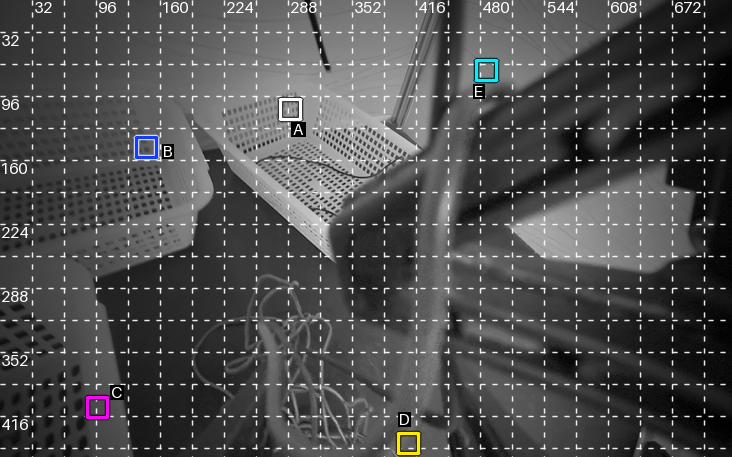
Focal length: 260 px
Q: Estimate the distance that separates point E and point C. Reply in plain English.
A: They're about 72.5 centimeters apart.
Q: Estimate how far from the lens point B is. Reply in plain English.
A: About 42.1 centimeters.
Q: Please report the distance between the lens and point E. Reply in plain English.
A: It's roughly 55.9 centimeters from the lens.
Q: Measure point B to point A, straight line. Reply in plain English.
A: ~25.4 centimeters
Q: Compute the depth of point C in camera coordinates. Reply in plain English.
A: 16.5 centimeters from the camera.
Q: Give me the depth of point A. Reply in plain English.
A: It's roughly 52.5 centimeters from the lens.
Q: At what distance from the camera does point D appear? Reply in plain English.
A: It's about 27.8 centimeters away.
